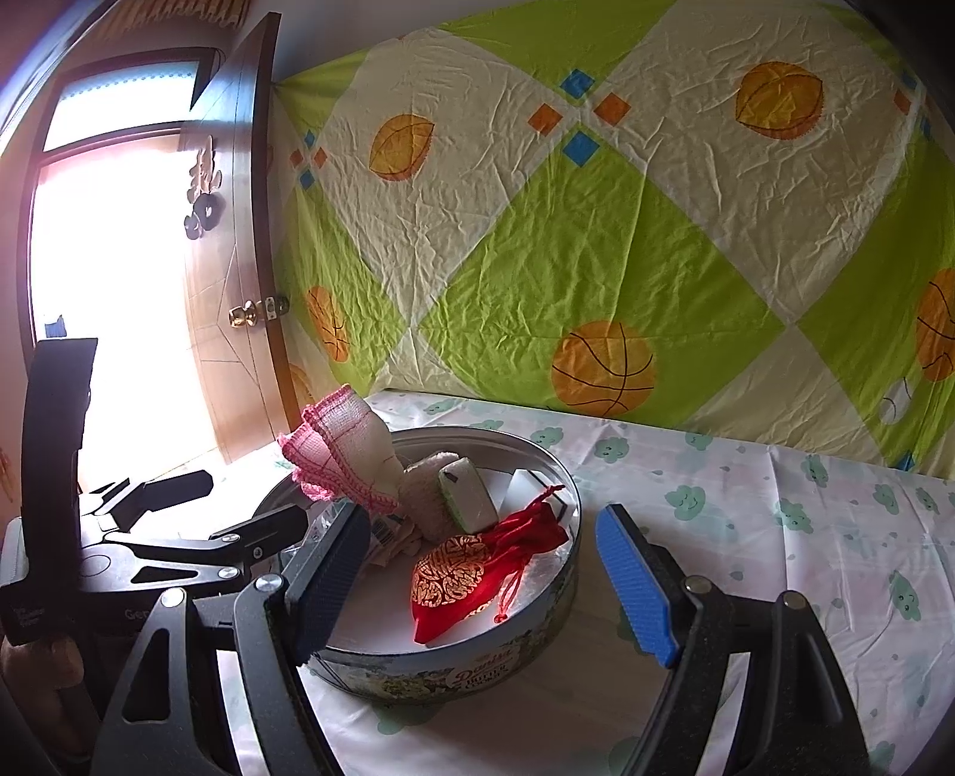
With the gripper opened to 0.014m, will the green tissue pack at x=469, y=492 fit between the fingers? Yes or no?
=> no
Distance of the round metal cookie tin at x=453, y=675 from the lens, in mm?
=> 159mm
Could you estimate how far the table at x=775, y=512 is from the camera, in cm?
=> 27.6cm
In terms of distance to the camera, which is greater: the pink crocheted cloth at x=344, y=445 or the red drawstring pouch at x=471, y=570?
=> the pink crocheted cloth
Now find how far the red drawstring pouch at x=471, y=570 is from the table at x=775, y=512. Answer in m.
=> 0.312m
